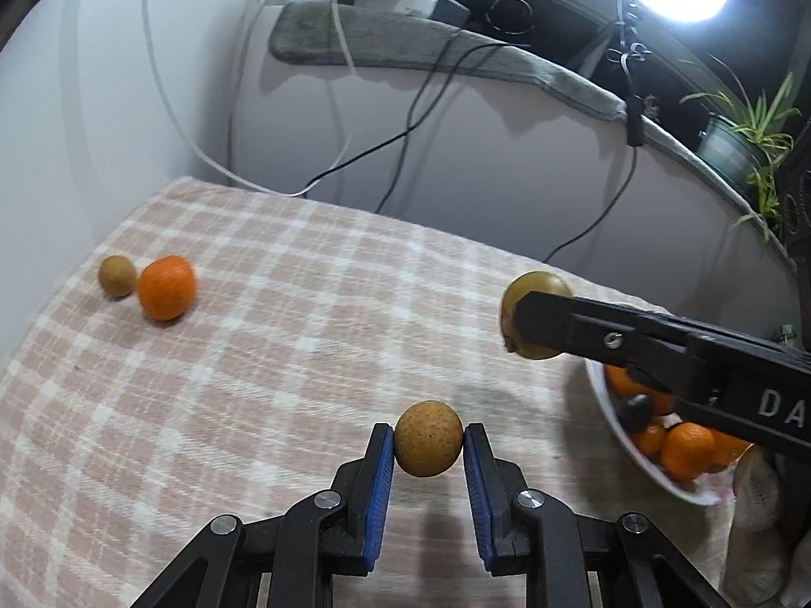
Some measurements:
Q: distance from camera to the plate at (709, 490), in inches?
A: 6.3 in
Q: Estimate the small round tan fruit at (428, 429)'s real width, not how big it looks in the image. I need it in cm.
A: 2.3 cm
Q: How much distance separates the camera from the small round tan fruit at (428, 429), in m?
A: 0.113 m
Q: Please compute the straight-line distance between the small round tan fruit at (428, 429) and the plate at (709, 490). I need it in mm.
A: 205 mm
